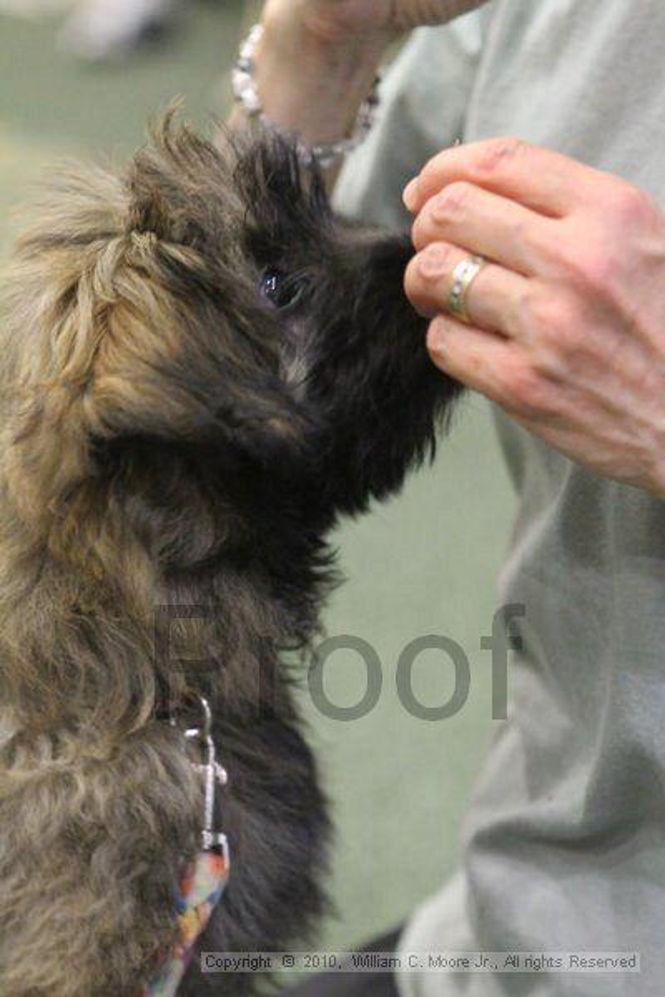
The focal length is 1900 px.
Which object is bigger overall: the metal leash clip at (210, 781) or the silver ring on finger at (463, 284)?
The metal leash clip
